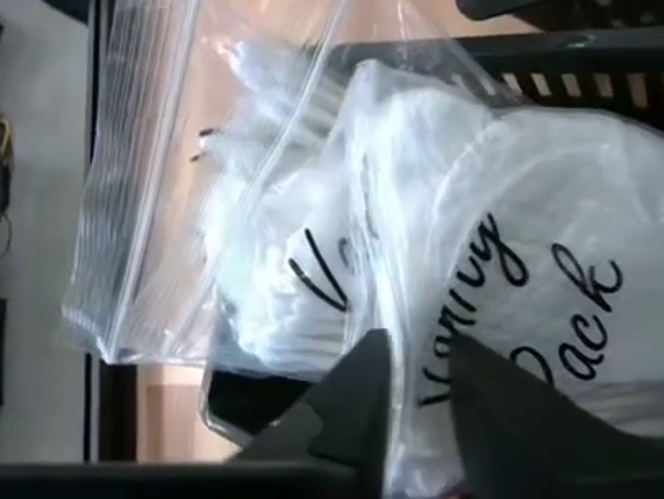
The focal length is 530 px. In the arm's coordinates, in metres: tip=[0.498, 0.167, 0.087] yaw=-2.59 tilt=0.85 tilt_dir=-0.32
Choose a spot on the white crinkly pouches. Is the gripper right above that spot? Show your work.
White crinkly pouches: pixel (530, 273)
Where the gripper would land: (419, 353)
Gap right in the picture ≈ 0.023 m
Gap up in the picture ≈ 0.014 m
Picture right, in the arm's axes = (cos(yaw), sin(yaw)) = (cos(-2.59), sin(-2.59)) = (-0.852, -0.524)
Picture up, in the arm's axes = (-sin(yaw), cos(yaw)) = (0.524, -0.852)
Move = gap right × picture right + gap up × picture up = 0.023 × (-0.852, -0.524) + 0.014 × (0.524, -0.852) = (-0.012, -0.024) m
New position = tip + move = (0.498, 0.167) + (-0.012, -0.024) = (0.486, 0.143) m
Length of the move = √((-0.012)² + (-0.024)²) = 0.027 m
Lined up (within 0.02 m)? 0.027 ≥ 0.02, so no
